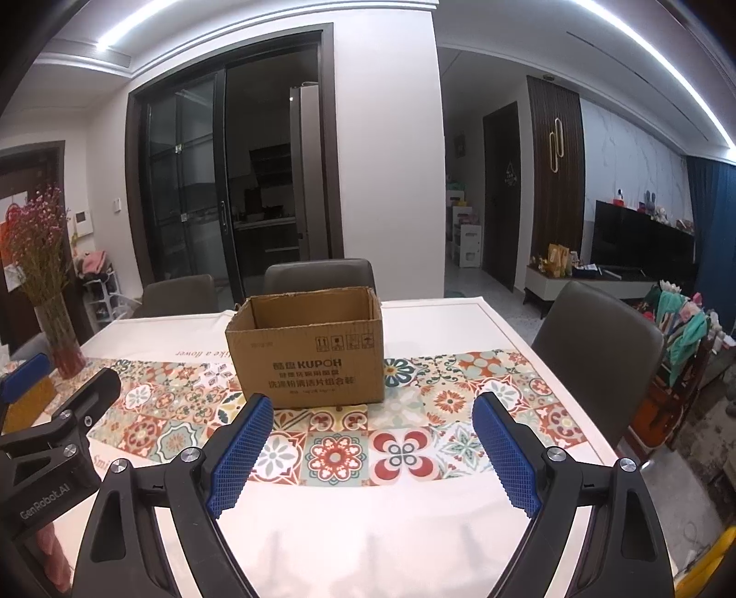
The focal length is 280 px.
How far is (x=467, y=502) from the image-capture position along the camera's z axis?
273mm

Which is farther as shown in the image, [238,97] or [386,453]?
[238,97]

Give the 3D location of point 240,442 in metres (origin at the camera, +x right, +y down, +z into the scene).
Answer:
(-0.044, 0.042, 0.081)

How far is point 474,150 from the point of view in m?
3.25

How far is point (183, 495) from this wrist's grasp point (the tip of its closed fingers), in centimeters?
9.4

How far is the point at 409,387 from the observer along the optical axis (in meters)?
0.48

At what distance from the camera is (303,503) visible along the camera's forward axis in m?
0.28

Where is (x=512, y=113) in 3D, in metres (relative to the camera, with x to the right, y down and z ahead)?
(1.454, -2.123, 2.123)

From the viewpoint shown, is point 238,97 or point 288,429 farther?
point 238,97

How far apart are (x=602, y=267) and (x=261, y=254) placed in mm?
4061

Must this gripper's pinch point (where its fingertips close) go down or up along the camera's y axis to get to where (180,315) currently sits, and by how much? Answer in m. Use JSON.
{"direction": "up", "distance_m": 0.042}

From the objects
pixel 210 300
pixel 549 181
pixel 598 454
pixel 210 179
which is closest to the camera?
pixel 598 454

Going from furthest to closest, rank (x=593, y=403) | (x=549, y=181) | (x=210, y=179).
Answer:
(x=549, y=181)
(x=210, y=179)
(x=593, y=403)

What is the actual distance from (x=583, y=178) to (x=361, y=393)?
9.918 feet

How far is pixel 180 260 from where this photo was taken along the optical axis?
167.3 centimetres

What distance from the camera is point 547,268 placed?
2.17m

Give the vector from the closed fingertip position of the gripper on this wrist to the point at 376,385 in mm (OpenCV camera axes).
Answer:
(6, 70, 301)

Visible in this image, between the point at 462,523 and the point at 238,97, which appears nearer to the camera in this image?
the point at 462,523

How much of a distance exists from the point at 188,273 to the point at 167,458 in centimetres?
180.9

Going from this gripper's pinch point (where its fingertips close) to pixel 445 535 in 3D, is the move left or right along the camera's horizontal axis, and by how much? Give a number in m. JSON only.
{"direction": "right", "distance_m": 0.079}

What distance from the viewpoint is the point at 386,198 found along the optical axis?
147.0cm

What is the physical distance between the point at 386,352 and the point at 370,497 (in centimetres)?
33.2

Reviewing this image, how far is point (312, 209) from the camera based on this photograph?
1666mm

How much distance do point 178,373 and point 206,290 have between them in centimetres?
42.3

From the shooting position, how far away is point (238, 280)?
172.3 centimetres

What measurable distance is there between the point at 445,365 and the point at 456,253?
347.0cm

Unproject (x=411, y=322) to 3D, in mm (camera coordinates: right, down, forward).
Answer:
(97, 14, 712)
